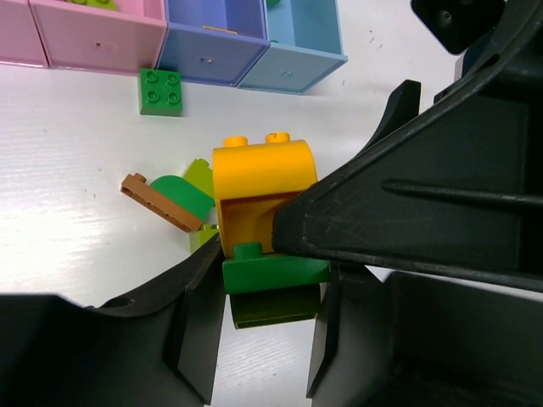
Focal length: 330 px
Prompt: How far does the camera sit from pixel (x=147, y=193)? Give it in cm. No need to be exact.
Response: approximately 24 centimeters

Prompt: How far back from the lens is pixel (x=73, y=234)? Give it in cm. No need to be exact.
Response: approximately 24 centimeters

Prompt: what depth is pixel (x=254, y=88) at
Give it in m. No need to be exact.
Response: approximately 0.32 meters

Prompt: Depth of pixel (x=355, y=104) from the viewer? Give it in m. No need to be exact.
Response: approximately 0.38 meters

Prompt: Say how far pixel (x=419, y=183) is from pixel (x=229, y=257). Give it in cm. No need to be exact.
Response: approximately 6 centimeters

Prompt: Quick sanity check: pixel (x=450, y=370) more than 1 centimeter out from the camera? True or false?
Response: true

